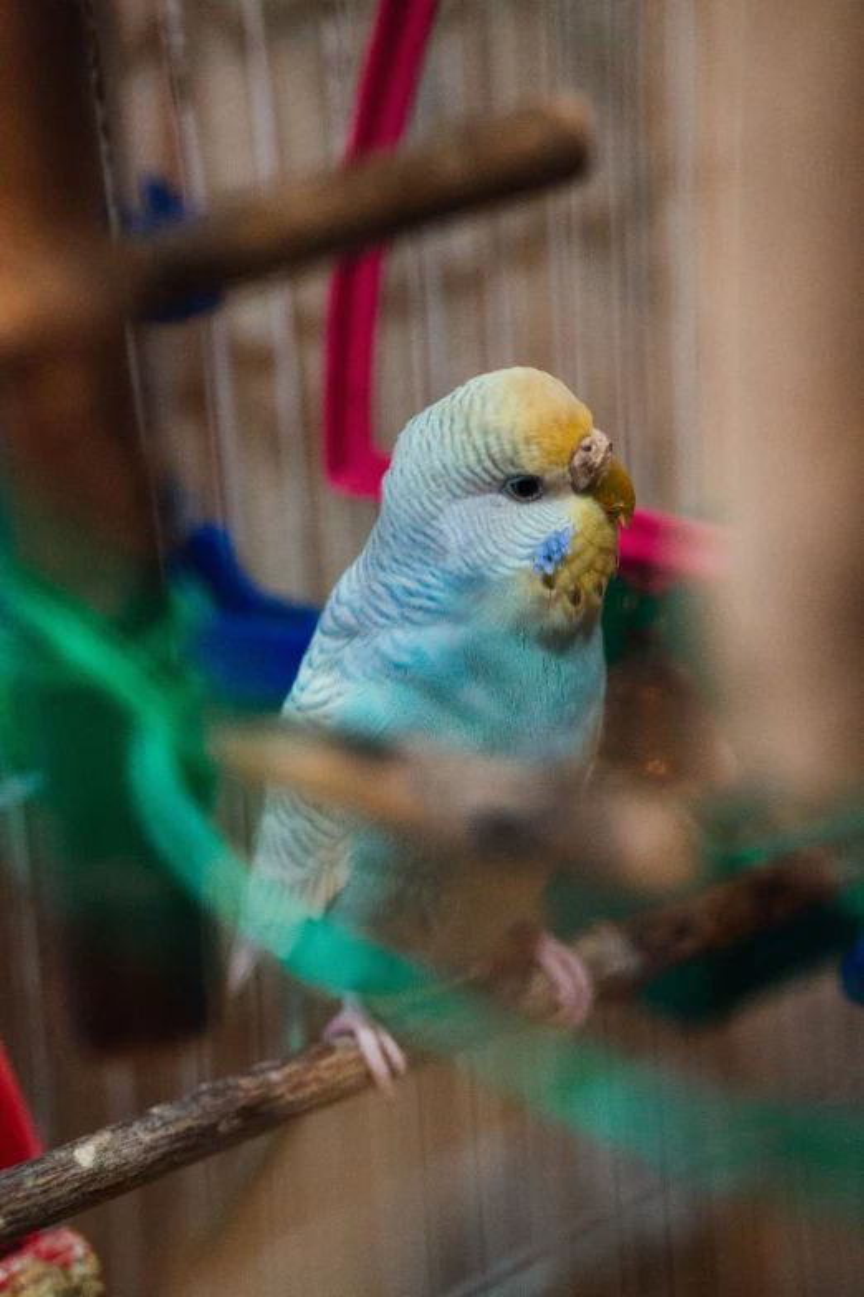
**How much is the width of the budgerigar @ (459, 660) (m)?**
0.051 m

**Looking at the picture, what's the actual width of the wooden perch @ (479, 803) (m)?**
0.015 m

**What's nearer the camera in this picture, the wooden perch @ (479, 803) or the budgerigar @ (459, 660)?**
the wooden perch

